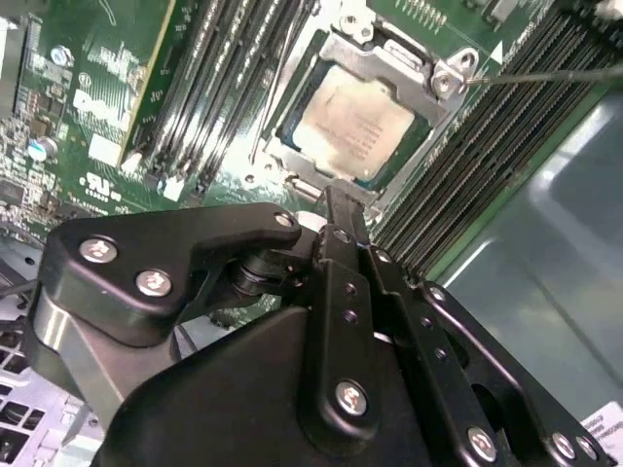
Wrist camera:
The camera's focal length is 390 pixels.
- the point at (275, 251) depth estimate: 11.2 centimeters
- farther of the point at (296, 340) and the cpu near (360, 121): the cpu near (360, 121)
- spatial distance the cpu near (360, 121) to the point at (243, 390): 13.3 centimeters
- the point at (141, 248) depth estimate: 7.8 centimeters
